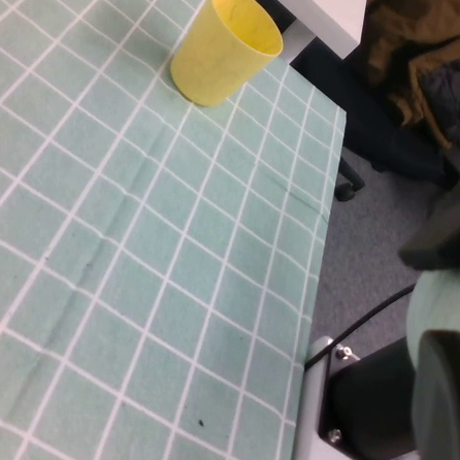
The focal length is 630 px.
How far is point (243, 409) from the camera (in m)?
0.415
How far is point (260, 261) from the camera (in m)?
0.506
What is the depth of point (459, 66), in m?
1.594
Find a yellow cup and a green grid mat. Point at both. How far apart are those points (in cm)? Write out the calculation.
Yellow cup: pixel (223, 44), depth: about 50.8 cm
Green grid mat: pixel (56, 223), depth: about 40.1 cm
Difference in the image plane: about 17.8 cm
Depth difference = 50.8 - 40.1 = 10.7 cm
Straight-line distance = sqrt(difference in the image plane^2 + depth difference^2) = sqrt(17.8^2 + 10.7^2) = 20.8 cm
